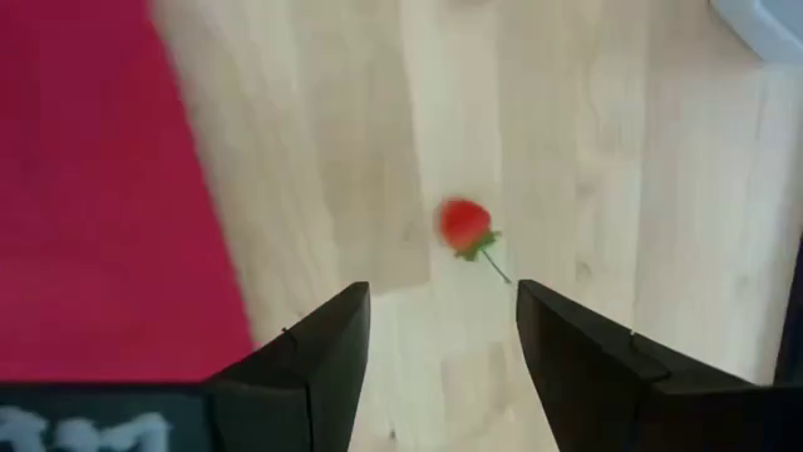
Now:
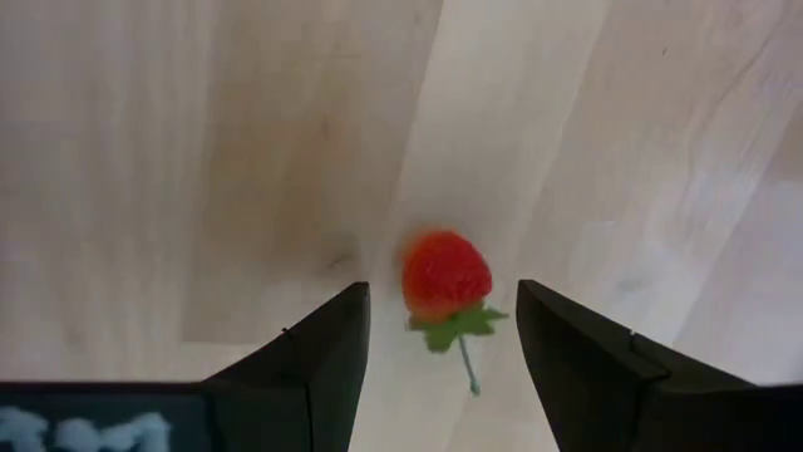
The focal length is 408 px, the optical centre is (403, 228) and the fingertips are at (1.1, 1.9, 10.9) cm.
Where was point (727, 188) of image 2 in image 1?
[625, 102]
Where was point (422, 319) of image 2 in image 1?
[460, 248]
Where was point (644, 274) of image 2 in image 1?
[593, 180]
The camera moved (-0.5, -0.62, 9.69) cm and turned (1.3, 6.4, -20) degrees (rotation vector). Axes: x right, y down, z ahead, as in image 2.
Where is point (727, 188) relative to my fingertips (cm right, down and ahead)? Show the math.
Match in image 1: (625, 102)
Lens distortion: small
Without the rotation = (625, 102) rotated by (-1.3, -6.4, 20) degrees = (595, 189)
Parallax in x = 595 - 727 = -132 px
Pixels from centre = 595 - 403 = 192 px
Depth = (focal length * move right - pixels from centre * move ahead) / parallax = (408 * (-0.5) - 192 * 9.69) / (-132) = (-204 - 1860.48) / (-132) = -2064.48 / (-132) = 15.6 cm
Right of the camera: about 12.6 cm
Down from the camera: about -1.5 cm
From the fingertips = (right, down, depth) - fingertips = (12.6, -1.5, 15.6) - (1.1, 1.9, 10.9) = (11.5, -3.4, 4.7) cm
Is that point where the fingertips would close? no
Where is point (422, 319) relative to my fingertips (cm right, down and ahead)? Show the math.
Match in image 1: (460, 248)
Lens distortion: small
Without the rotation = (460, 248) rotated by (-1.3, -6.4, 20) degrees = (403, 267)
Parallax in y = 267 - 319 = -52 px
Pixels from centre = 267 - 228 = 39 px
Depth = (focal length * move down - pixels from centre * move ahead) / parallax = (408 * (-0.62) - 39 * 9.69) / (-52) = (-252.96 - 377.91) / (-52) = -630.87 / (-52) = 12.1 cm
Right of the camera = (x - centre x) * depth / focal length = (422 - 403) * 12.1 / 408 = 0.6 cm
Down from the camera = (y - centre y) * depth / focal length = (319 - 228) * 12.1 / 408 = 2.7 cm
From the fingertips = (right, down, depth) - fingertips = (0.6, 2.7, 12.1) - (1.1, 1.9, 10.9) = (-0.5, 0.8, 1.2) cm
Is that point where the fingertips would close? maybe
